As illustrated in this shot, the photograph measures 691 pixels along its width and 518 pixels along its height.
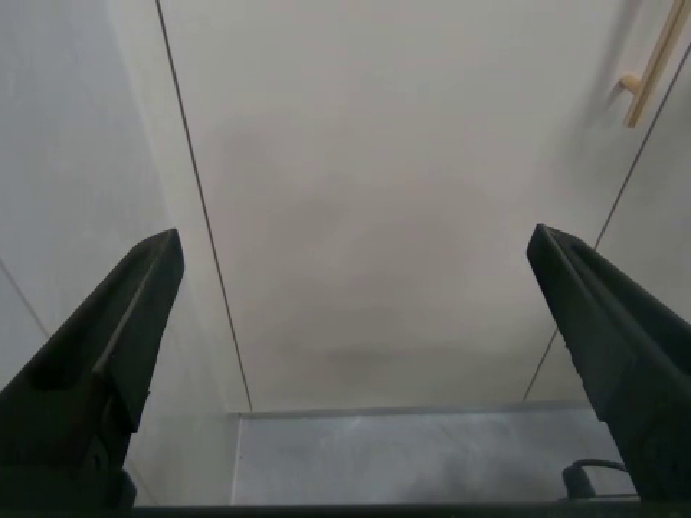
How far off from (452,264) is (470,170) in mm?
116

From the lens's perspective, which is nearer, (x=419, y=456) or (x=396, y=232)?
(x=396, y=232)

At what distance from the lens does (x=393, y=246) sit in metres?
0.472

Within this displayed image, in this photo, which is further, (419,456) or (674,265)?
(419,456)

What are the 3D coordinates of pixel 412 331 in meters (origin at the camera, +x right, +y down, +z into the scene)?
(0.080, 0.089, 0.577)

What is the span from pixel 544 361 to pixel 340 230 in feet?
1.260

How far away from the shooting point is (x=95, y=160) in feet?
0.898

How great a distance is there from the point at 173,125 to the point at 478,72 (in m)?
0.234

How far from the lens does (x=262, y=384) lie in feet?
2.108

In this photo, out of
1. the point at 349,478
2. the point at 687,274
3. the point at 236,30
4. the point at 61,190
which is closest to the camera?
the point at 61,190

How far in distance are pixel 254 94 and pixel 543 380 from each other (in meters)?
0.580

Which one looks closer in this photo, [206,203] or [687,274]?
[206,203]

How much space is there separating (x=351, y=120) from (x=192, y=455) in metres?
0.383

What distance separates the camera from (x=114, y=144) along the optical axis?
29.8 centimetres

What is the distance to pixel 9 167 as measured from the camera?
0.197 metres

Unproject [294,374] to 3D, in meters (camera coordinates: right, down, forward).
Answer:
(-0.070, 0.156, 0.628)

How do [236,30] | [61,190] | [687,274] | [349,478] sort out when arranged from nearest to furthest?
[61,190]
[236,30]
[687,274]
[349,478]

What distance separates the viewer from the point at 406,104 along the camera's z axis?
14.33 inches

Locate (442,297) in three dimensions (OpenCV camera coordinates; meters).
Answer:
(0.108, 0.043, 0.534)

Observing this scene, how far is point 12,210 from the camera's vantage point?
0.199m

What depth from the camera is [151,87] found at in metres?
0.333

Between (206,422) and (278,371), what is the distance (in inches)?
4.40

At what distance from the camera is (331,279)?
499 mm
